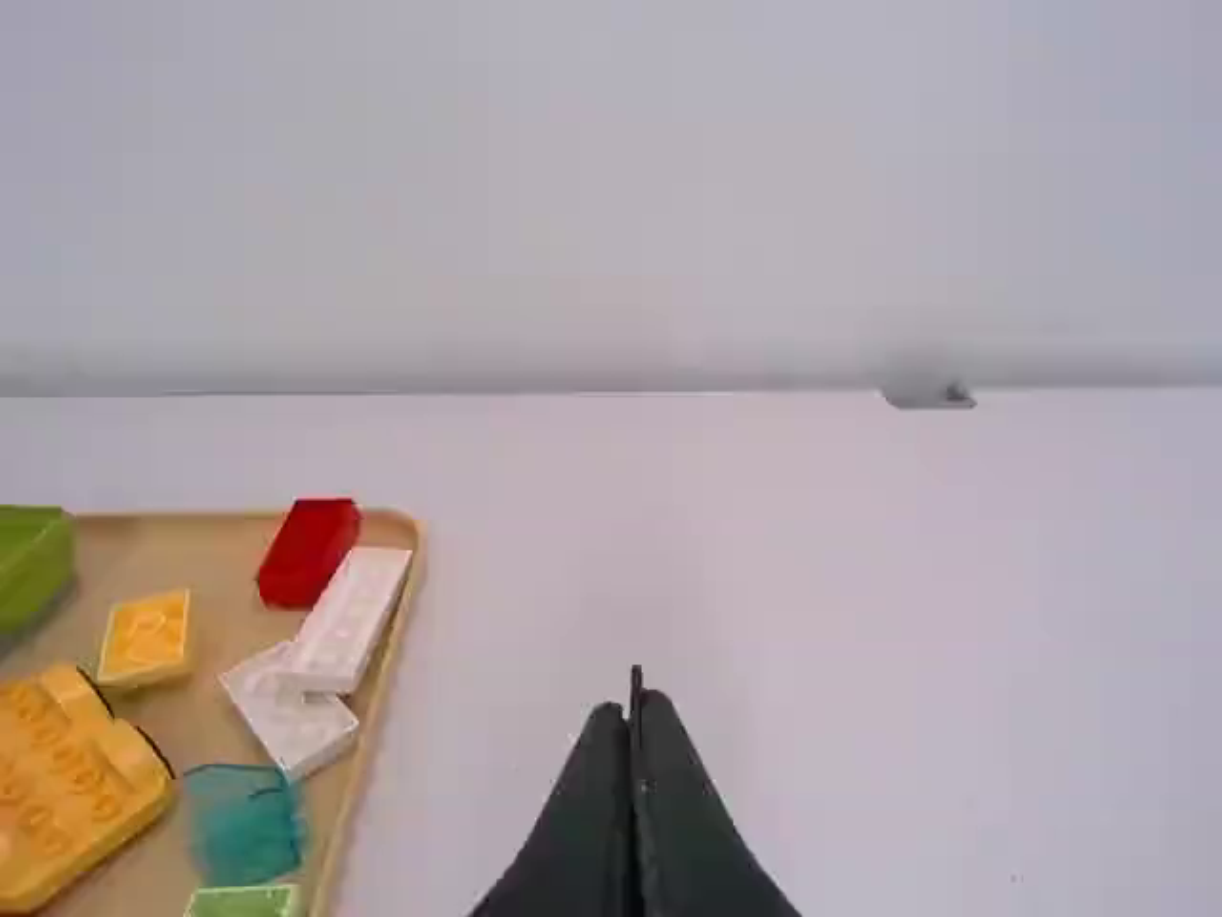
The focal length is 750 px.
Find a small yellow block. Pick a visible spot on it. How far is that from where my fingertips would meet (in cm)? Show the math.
Where the fingertips would meet: at (631, 736), depth ≈ 9.5 cm
Small yellow block: at (146, 640), depth ≈ 32.4 cm
Forward = object depth − fingertip depth = 32.4 − 9.5 = 22.9 cm
Right of the fingertips ≈ -21.2 cm
Down from the fingertips ≈ 4.2 cm
Distance = √(forward² + right² + down²) = √(22.9² + (-21.2)² + 4.2²) = 31.5 cm
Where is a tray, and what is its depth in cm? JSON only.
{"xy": [205, 553], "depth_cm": 40.4}
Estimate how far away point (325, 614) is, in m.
0.34
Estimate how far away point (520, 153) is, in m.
0.50
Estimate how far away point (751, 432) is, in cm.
51.9
